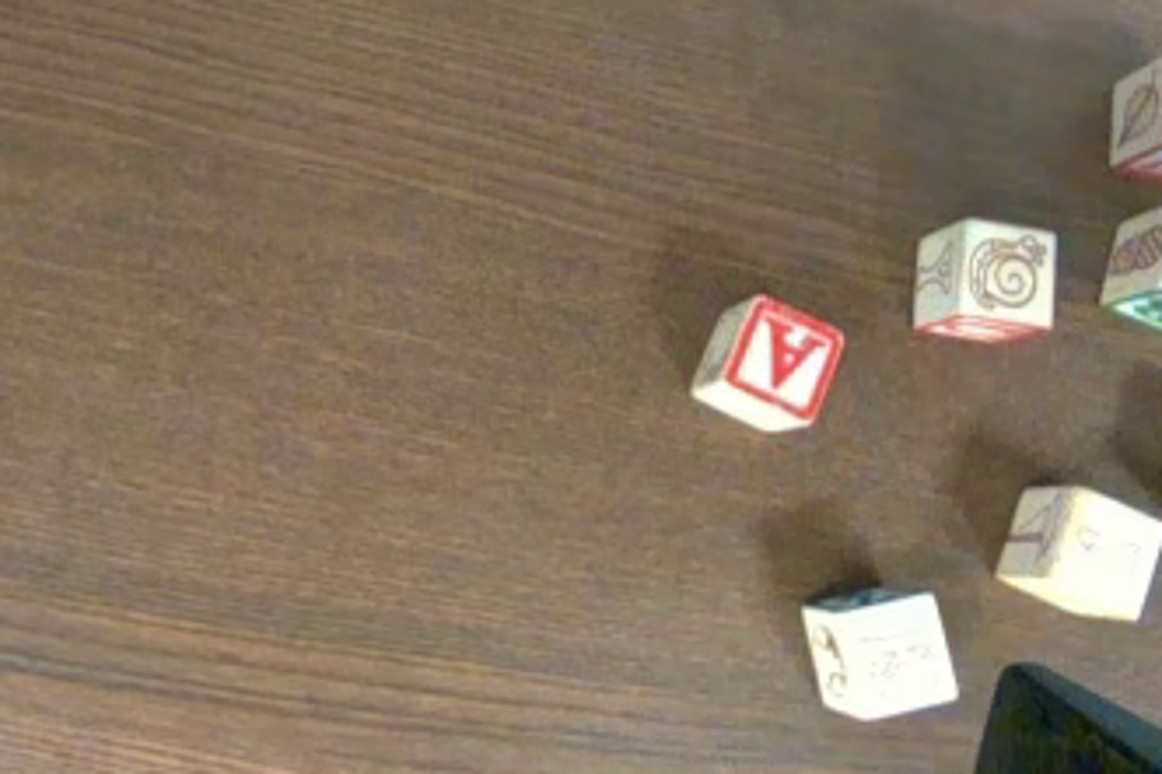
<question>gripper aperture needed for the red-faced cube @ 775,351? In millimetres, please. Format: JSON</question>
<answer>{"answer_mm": 37}</answer>
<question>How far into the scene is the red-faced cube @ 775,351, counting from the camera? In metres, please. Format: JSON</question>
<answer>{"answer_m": 0.335}</answer>
